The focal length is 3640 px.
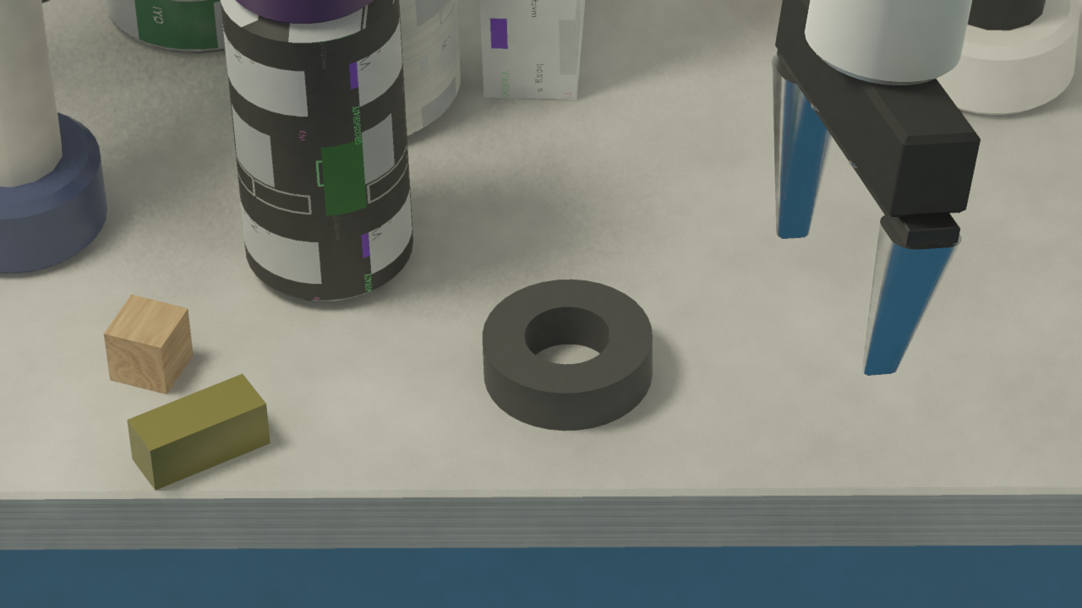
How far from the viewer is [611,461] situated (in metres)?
1.334

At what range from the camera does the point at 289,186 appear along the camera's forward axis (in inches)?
53.54

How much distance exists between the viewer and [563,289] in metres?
1.377

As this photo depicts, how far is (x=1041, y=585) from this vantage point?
2.420 metres

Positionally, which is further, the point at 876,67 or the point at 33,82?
the point at 33,82

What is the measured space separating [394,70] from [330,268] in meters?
0.086

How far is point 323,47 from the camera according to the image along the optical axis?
1.316m

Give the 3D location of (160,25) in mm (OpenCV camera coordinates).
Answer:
(-158, -116, 1512)

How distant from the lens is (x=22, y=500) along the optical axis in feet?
4.360

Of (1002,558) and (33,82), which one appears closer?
(33,82)

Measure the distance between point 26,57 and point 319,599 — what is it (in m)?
1.094

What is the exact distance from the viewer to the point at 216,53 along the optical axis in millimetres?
1523

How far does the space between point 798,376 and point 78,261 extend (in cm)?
28.7

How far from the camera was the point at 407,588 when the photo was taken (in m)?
2.431

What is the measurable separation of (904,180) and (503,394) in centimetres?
30.6

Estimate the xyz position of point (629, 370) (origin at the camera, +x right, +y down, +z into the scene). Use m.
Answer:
(0.033, 0.024, 1.343)

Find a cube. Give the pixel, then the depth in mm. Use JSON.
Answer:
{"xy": [148, 344], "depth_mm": 1352}

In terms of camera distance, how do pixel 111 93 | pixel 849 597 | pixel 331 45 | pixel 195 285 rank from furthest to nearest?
pixel 849 597 > pixel 111 93 > pixel 195 285 > pixel 331 45
